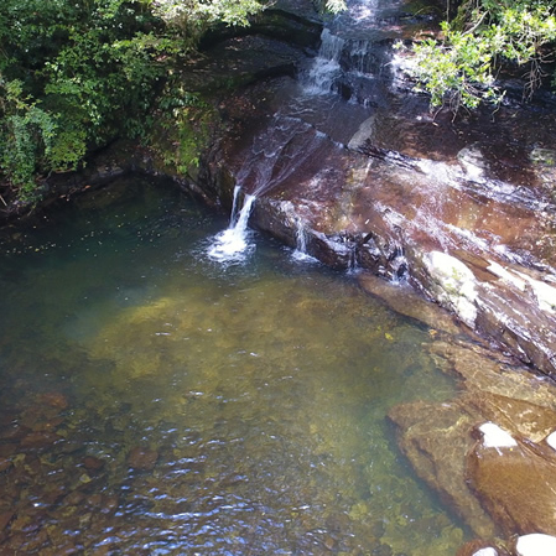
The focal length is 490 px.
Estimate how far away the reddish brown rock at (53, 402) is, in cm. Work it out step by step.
Endpoints: (39, 396), (67, 405)
Real span ≈ 40.1 cm
Span in pixels = √((67 − 39)² + (405 − 396)²) = 29 px
Distance from the camera = focal length × real span ÷ span in pixels = 490 × 40.1 ÷ 29 = 677.6 cm
